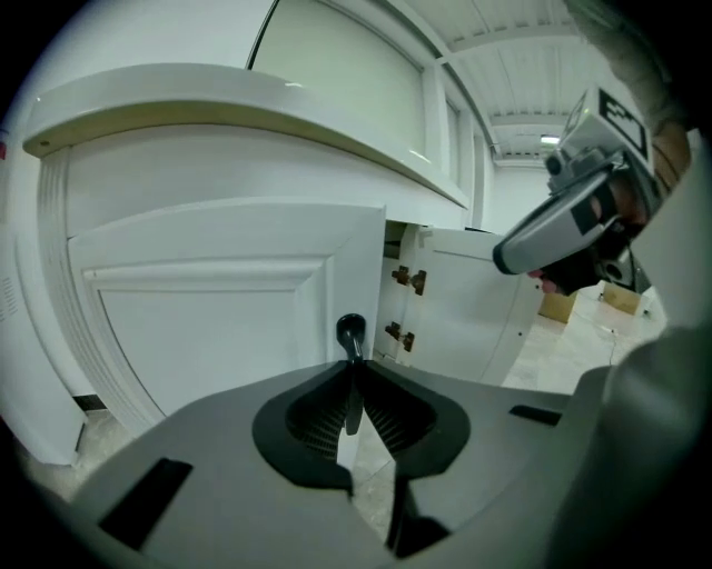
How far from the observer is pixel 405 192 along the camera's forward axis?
305 mm

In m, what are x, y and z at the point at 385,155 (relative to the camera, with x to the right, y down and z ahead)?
(0.045, -0.196, 0.218)

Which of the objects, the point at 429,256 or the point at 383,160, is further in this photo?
the point at 429,256

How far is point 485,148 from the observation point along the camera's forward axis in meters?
2.274

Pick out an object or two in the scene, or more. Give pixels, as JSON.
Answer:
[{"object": "door panel", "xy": [211, 323]}]

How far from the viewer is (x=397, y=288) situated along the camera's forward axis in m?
0.479

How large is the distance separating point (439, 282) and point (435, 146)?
170.9cm

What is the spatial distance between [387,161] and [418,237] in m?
0.202

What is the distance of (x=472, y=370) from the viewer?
32.0cm

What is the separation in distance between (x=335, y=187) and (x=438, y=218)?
34.1cm

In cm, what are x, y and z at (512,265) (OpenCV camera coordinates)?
(11.0, -1.3, 9.3)

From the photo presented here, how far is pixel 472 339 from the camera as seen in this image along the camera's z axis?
31.9 cm

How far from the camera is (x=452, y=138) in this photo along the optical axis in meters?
1.655

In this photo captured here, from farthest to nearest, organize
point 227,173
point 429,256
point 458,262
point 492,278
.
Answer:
point 429,256 > point 458,262 > point 492,278 > point 227,173

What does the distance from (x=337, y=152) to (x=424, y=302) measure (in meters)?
0.371

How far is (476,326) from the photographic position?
1.017ft

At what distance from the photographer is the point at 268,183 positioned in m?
0.153

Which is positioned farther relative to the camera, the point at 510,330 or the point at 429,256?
the point at 429,256
